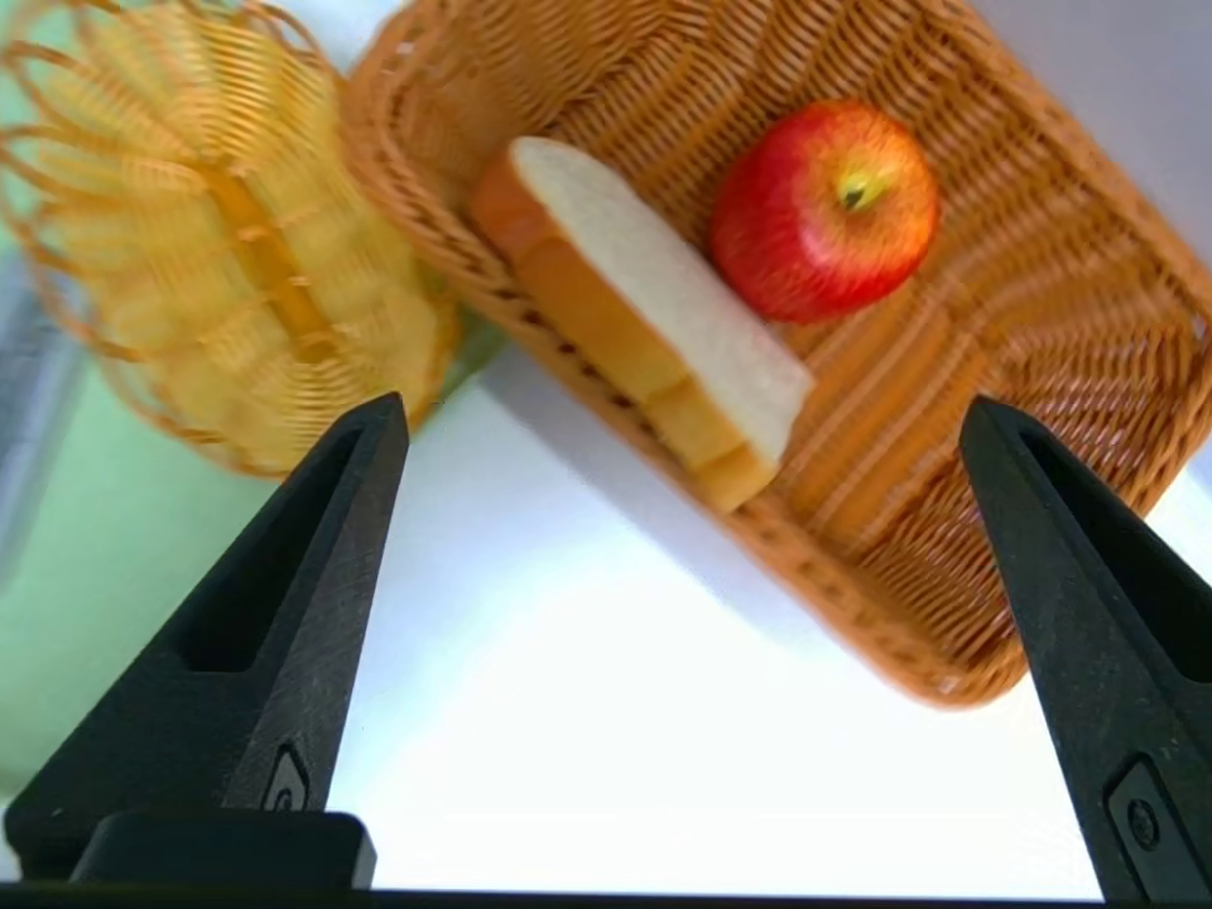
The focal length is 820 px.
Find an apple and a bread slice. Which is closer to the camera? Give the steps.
Apple: pixel (826, 212), depth ≈ 28.0 cm
Bread slice: pixel (630, 294), depth ≈ 24.3 cm
Compare the depths: 24.3 < 28.0
Closer: bread slice
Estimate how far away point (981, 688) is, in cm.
27.3
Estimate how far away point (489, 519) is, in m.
0.333
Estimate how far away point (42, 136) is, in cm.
26.9
